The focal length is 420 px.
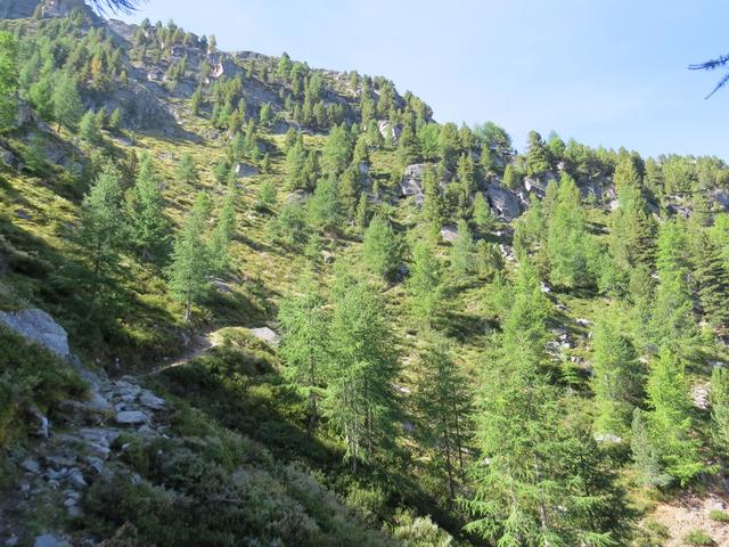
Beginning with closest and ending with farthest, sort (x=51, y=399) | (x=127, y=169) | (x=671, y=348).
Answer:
1. (x=51, y=399)
2. (x=671, y=348)
3. (x=127, y=169)

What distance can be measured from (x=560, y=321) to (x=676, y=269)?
2838 centimetres

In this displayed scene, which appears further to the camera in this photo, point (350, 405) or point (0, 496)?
point (350, 405)

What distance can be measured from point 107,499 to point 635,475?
121ft

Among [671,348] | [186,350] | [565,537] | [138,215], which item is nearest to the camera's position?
[565,537]

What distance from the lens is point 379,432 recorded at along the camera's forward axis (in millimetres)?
21344

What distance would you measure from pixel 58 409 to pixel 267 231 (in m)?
62.2

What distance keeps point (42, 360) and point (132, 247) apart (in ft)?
103

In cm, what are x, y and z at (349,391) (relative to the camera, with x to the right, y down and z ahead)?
(-72, 549, 1956)

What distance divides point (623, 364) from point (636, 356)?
19.6ft

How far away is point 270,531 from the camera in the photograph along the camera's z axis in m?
8.60

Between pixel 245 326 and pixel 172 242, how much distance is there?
1305 centimetres

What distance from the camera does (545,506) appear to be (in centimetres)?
1789

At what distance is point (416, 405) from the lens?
78.9 feet

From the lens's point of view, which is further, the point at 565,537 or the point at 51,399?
the point at 565,537

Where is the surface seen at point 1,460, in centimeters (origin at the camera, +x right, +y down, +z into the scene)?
(-592, 306, 685)

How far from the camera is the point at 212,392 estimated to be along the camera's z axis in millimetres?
19859

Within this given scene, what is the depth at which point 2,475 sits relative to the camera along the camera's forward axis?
6672 millimetres

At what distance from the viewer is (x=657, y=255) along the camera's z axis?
226 feet

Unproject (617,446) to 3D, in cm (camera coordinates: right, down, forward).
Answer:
(2083, 1418, 3453)

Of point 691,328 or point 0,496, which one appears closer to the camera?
point 0,496

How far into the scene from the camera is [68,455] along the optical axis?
8.12 m

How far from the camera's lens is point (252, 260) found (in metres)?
57.2
